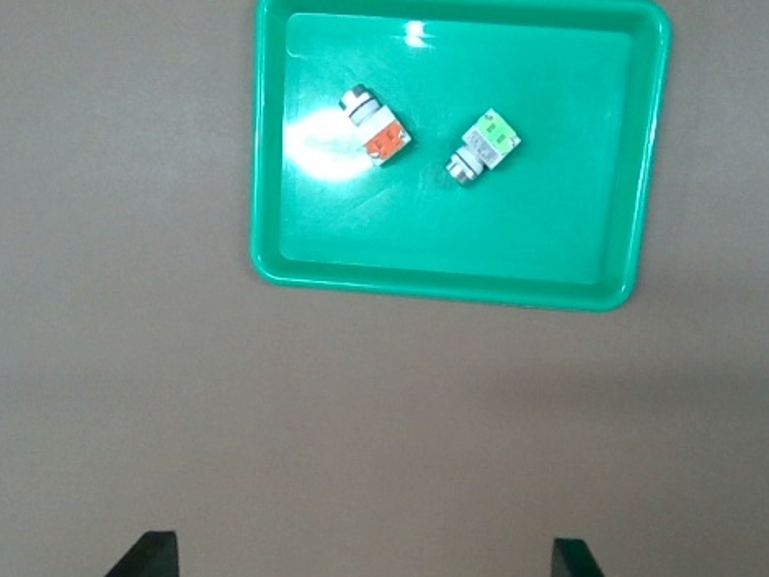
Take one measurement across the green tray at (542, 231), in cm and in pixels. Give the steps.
Actual size ≈ 33.3 cm
Opposite edges: (255, 131), (650, 156)
Size in the image = √((650 − 255)² + (156 − 131)²) = 396 px
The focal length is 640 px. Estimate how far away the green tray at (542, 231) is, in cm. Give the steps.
Distance from the camera = focal length × actual size / size in the image = 640 × 33.3 / 396 = 53.8 cm
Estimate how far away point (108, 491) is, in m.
0.646
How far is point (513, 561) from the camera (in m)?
0.633
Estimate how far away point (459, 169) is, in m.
0.531
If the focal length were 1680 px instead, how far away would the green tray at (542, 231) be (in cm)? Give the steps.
Distance from the camera = focal length × actual size / size in the image = 1680 × 33.3 / 396 = 141.3 cm
